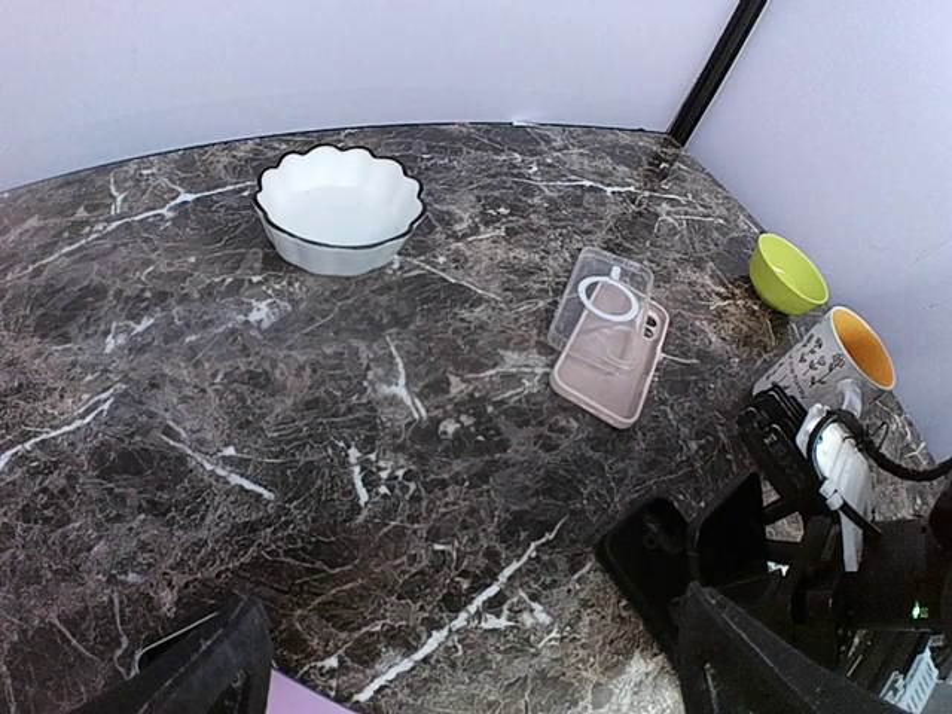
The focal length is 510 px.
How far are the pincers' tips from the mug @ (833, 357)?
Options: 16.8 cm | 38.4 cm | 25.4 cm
38.4 cm
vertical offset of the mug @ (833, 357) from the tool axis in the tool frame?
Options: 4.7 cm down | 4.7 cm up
4.7 cm down
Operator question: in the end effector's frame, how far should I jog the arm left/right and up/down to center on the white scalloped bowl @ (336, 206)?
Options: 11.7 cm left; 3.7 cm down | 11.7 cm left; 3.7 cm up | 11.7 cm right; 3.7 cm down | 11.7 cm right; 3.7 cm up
11.7 cm left; 3.7 cm up
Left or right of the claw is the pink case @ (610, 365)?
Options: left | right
right
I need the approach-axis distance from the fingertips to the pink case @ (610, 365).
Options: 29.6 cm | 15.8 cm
29.6 cm
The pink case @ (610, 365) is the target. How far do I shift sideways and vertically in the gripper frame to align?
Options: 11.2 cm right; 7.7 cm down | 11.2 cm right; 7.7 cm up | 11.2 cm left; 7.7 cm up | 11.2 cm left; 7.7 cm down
11.2 cm right; 7.7 cm down
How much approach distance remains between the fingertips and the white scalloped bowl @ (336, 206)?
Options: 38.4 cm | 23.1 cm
38.4 cm
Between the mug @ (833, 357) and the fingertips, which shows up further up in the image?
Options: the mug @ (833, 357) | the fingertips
the mug @ (833, 357)
